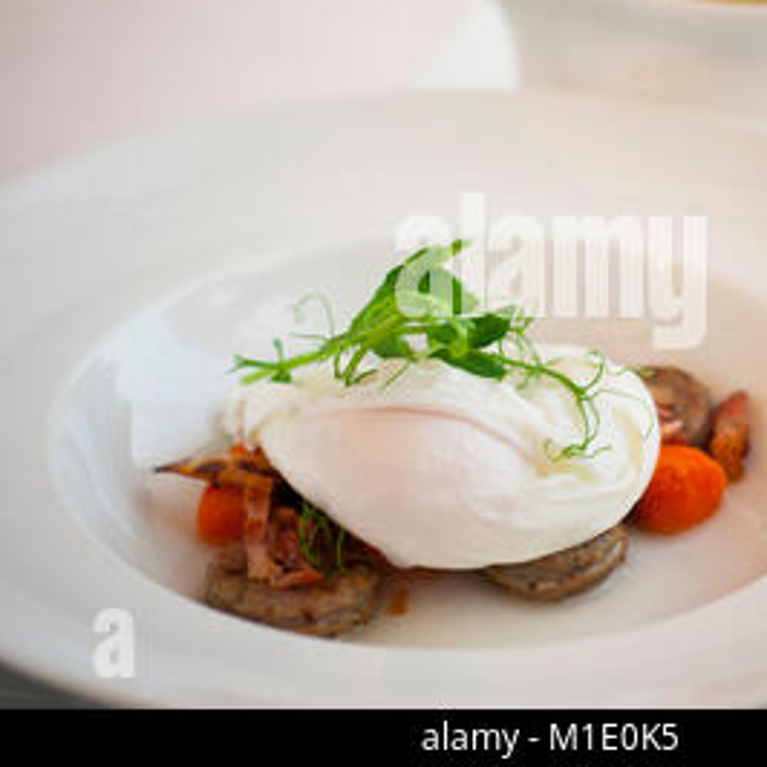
**Question:** Measure the straight-line distance from the poached egg @ (x=457, y=457) to the grilled sausage piece @ (x=292, y=604).
A) 0.04 m B) 0.02 m C) 0.06 m D) 0.03 m
**Answer:** A) 0.04 m

**Question:** 0.02 m of clearance, enough for the bacon piece @ (x=730, y=433)?
A) No B) Yes
**Answer:** B) Yes

**Question:** I'd like the real length of the grilled sausage piece @ (x=292, y=604), please.
A) 0.03 m B) 0.05 m
**Answer:** A) 0.03 m

**Question:** How long is the poached egg in actual size?
A) 0.11 m B) 0.08 m C) 0.06 m D) 0.04 m
**Answer:** B) 0.08 m

